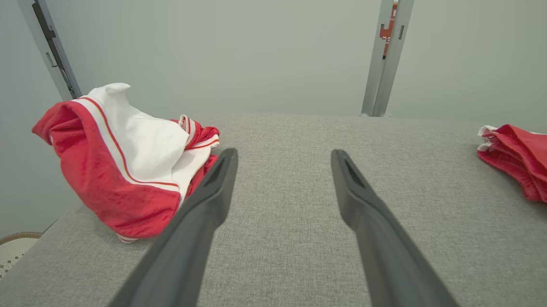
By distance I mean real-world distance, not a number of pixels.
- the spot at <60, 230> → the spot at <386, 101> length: 78.7 cm.
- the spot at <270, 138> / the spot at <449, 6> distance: 60.5 cm.
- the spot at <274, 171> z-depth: 29.9 cm.
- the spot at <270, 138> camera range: 36.7 cm.
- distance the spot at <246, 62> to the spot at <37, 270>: 63.2 cm.
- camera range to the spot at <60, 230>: 25.2 cm.
